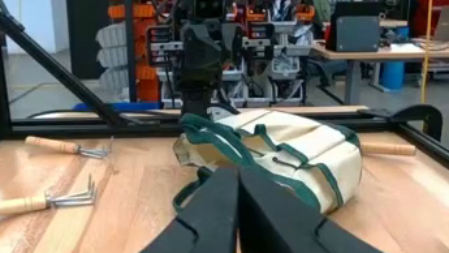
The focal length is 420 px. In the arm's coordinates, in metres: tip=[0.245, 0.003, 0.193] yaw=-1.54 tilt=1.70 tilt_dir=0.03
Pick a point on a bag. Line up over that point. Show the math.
Bag: at (286, 155)
Where the gripper would land: below the image
Gap right in the image ≈ 0.092 m
Gap up in the image ≈ 0.353 m
Image right, in the arm's axes = (cos(yaw), sin(yaw)) = (cos(-1.54), sin(-1.54)) = (0.031, -1.000)
Image up, in the arm's axes = (-sin(yaw), cos(yaw)) = (1.000, 0.031)
Move = gap right · image right + gap up · image up = 0.092 · (0.031, -1.000) + 0.353 · (1.000, 0.031) = (0.356, -0.081) m
New position = tip + move = (0.245, 0.003) + (0.356, -0.081) = (0.601, -0.078) m
Distance to move = √(0.356² + (-0.081)²) = 0.365 m
Lined up to begin with (within 0.02 m)? 0.365 ≥ 0.02, so no
